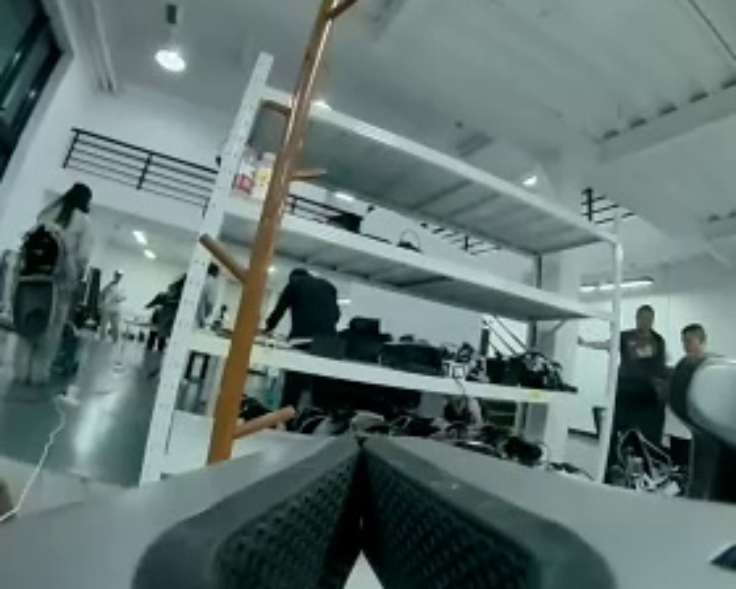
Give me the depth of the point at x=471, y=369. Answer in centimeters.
149.8 centimeters from the camera.
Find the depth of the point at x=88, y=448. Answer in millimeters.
Roughly 1736 millimeters from the viewpoint.
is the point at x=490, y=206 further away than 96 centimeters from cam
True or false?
True.
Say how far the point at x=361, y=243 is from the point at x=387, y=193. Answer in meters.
0.686 meters or so.
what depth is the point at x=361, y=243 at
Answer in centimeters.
Roughly 127.6 centimeters.
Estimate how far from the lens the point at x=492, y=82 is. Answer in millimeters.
Looks like 2311 millimeters.
